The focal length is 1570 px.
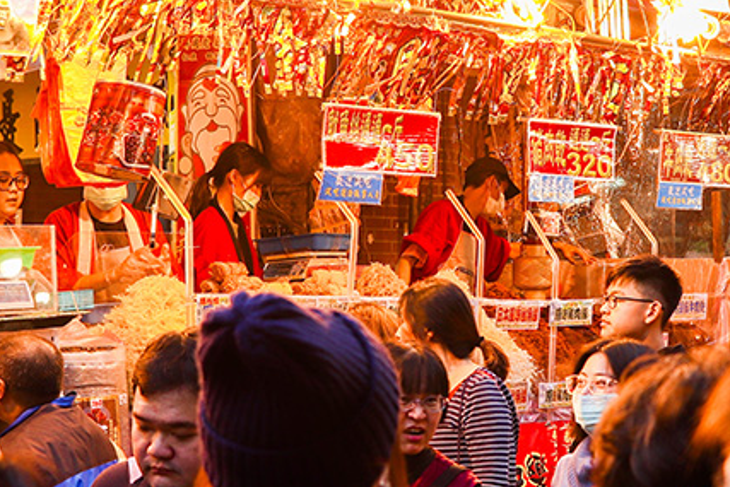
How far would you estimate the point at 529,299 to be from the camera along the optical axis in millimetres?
9271

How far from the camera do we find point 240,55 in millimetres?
7205

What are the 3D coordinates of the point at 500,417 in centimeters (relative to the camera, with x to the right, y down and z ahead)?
(48, 61, 555)

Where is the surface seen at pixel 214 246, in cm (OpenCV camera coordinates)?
(-81, 2, 862)

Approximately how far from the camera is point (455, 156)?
10.1m

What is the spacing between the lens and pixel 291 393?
2.37 meters

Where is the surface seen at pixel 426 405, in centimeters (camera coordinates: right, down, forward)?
(18, 47, 462)

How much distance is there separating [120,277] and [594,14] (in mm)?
2907

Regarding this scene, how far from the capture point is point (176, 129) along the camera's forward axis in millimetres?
8771

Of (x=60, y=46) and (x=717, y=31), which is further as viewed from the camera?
(x=717, y=31)

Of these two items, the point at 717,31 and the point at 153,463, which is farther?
the point at 717,31

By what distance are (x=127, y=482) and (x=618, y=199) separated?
656 centimetres

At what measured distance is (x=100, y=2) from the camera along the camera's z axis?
6645 mm

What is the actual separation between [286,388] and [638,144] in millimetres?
7372

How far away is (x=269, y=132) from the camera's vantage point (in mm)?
9643

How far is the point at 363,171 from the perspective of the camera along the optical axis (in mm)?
7834

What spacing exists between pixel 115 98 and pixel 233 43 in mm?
583

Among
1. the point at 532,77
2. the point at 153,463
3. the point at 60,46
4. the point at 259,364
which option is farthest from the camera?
the point at 532,77

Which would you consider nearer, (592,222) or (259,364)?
(259,364)

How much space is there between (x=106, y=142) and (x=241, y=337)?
4767 millimetres

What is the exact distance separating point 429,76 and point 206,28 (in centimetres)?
156

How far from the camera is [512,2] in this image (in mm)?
8129

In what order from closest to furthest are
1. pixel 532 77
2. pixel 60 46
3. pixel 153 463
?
pixel 153 463 → pixel 60 46 → pixel 532 77
